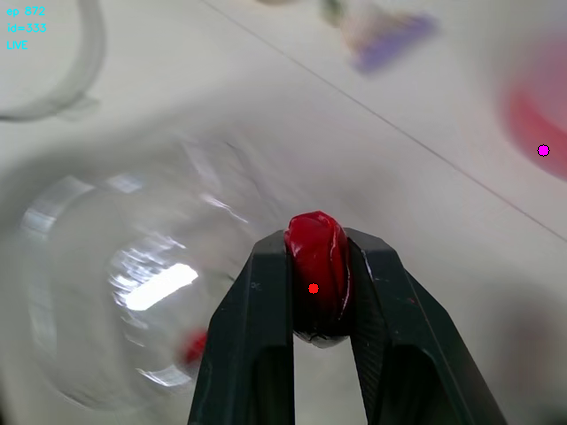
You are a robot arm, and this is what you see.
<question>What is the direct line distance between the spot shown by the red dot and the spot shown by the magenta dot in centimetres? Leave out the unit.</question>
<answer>29.5</answer>
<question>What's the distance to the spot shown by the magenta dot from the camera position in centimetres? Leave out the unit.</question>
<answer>27.8</answer>
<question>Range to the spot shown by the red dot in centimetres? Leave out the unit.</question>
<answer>7.4</answer>
